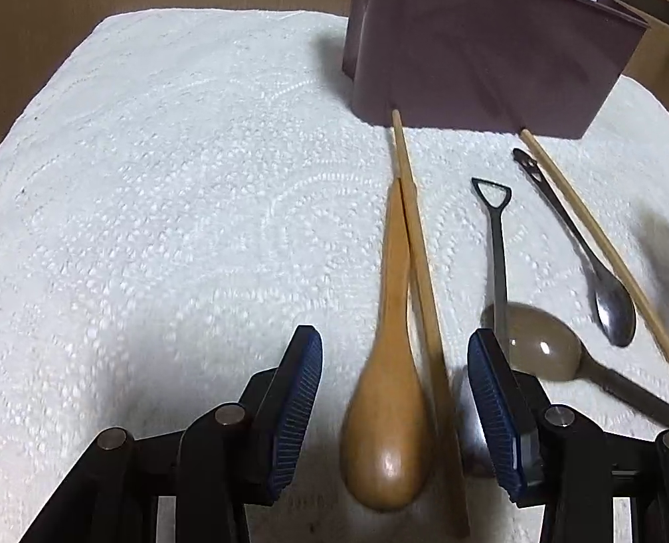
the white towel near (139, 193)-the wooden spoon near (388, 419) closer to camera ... the wooden spoon
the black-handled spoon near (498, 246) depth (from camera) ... 17.9 cm
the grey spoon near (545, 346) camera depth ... 15.0 cm
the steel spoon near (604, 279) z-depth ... 17.0 cm
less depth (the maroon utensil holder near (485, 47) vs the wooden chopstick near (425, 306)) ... the wooden chopstick
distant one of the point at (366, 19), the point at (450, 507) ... the point at (366, 19)
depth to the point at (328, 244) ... 17.3 cm
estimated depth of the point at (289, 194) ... 18.6 cm
